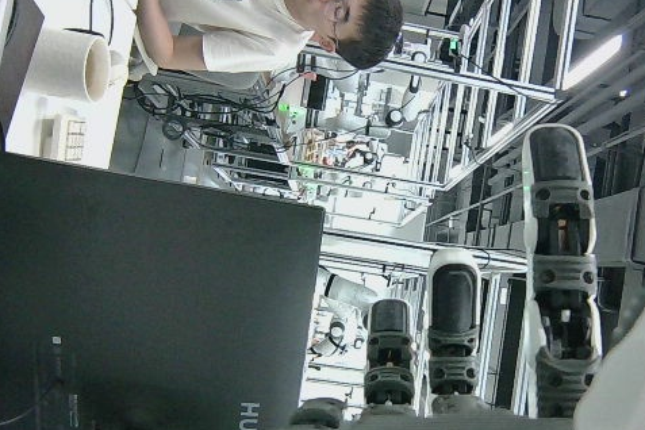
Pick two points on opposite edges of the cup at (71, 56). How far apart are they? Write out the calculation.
Real size ≈ 8.4 cm
Opposite edges: (65, 96), (75, 31)
Size in the image = sqrt((75 - 65)^2 + (96 - 31)^2) = 66 px
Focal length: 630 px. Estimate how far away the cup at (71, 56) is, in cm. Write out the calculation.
Depth = focal length * real size / size in the image = 630 * 8.4 / 66 = 80.2 cm
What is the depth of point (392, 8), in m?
1.431
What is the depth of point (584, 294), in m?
0.171
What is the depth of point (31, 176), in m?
0.579
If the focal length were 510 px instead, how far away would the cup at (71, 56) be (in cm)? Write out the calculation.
Depth = focal length * real size / size in the image = 510 * 8.4 / 66 = 64.9 cm
